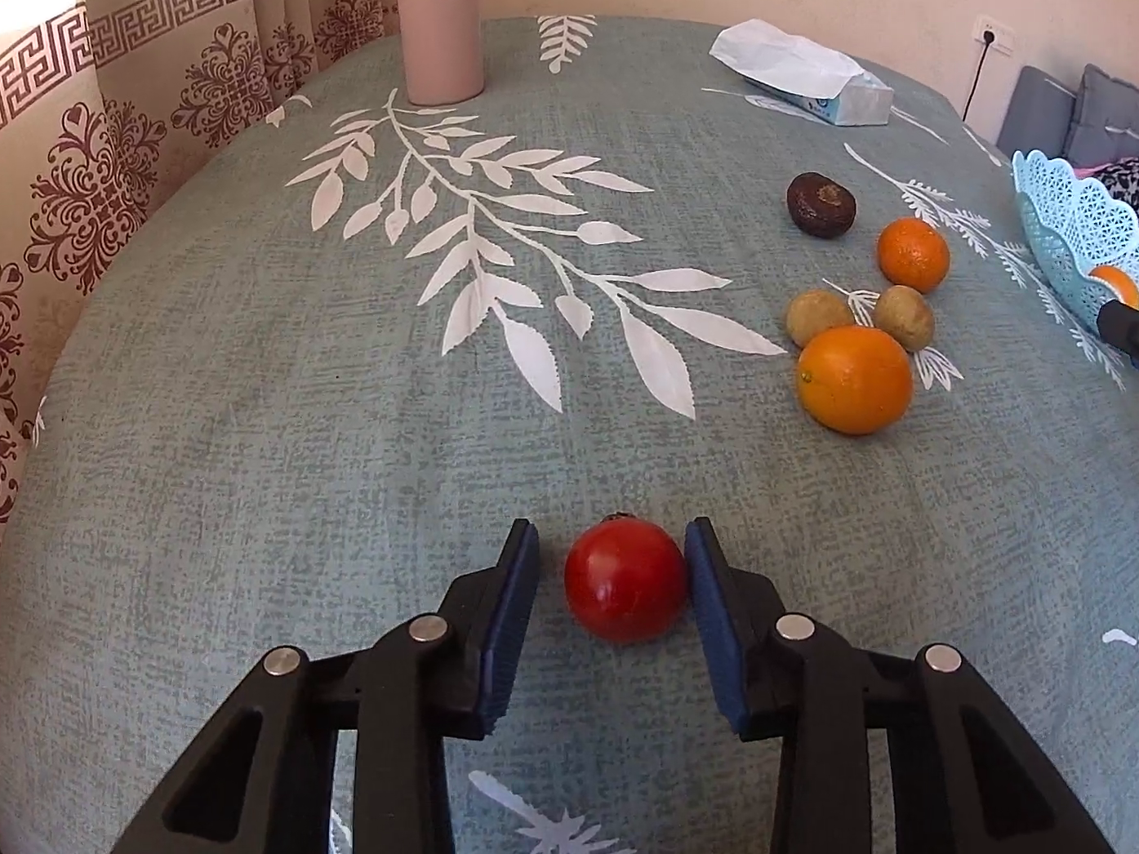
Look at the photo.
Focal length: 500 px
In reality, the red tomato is 2.8 centimeters wide.
